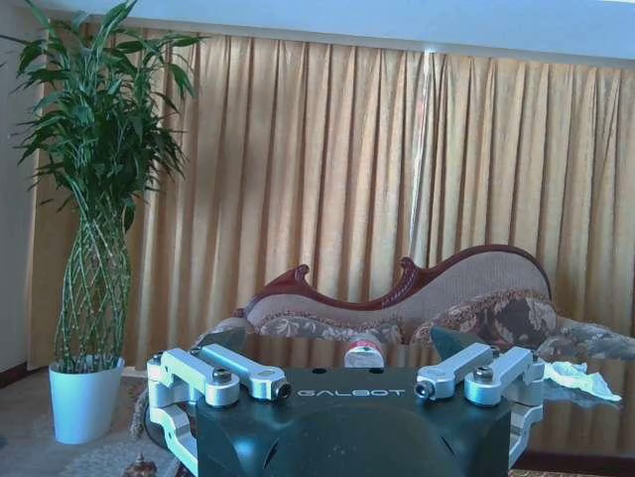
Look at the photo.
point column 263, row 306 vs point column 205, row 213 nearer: point column 263, row 306
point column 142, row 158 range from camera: 1.89 meters
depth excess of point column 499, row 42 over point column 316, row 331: 0.60 meters
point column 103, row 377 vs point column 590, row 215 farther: point column 590, row 215
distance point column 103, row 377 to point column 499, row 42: 2.93 meters
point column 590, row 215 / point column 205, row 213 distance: 2.66 meters
